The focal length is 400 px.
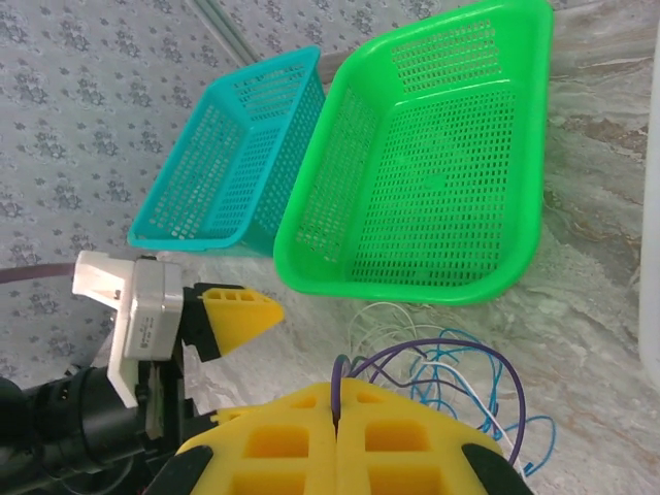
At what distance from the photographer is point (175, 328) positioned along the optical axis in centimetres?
20.7

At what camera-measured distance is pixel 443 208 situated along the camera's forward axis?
1.531ft

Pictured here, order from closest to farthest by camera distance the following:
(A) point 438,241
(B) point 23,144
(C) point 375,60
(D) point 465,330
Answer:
(D) point 465,330
(A) point 438,241
(C) point 375,60
(B) point 23,144

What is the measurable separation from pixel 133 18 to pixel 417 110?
54.9 cm

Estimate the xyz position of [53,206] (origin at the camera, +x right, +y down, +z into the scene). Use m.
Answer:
(-0.465, -0.069, 0.666)

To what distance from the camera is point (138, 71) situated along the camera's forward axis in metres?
0.742

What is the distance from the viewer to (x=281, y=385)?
1.549 ft

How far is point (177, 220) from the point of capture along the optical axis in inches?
26.56

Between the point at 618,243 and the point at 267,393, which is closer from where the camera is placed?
the point at 618,243

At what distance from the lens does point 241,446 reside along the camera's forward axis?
2.57 inches

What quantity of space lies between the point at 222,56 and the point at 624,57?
2.418 ft

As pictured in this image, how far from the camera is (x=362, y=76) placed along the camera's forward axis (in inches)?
21.86

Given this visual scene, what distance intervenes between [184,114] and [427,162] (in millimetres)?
552

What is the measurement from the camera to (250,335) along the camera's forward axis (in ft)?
1.041

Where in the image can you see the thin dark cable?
(336, 373)

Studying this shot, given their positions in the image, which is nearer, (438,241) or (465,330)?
(465,330)

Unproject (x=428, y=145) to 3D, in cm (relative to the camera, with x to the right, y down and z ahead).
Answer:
(12.7, -13.4, 52.6)

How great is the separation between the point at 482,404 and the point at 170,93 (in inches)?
30.47
